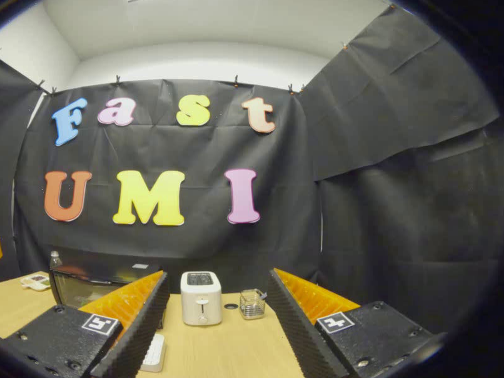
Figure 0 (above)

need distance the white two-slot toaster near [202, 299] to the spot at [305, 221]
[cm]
74.0 centimetres
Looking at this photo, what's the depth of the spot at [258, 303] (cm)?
58.4 centimetres
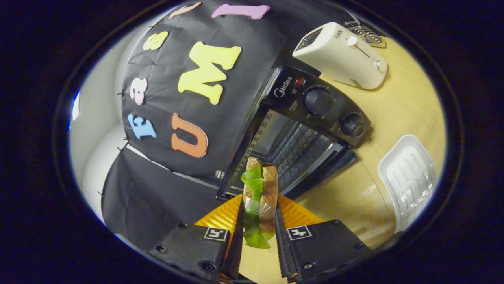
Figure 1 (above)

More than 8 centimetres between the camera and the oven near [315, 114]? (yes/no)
yes
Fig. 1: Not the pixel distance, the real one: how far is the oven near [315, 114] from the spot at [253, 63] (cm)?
50.0 centimetres
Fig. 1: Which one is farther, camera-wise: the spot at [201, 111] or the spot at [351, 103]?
the spot at [201, 111]
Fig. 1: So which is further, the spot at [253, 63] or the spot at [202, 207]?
the spot at [202, 207]
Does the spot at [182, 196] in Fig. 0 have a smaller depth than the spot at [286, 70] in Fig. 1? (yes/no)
no
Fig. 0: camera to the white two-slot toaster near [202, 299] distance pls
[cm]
50.0 centimetres
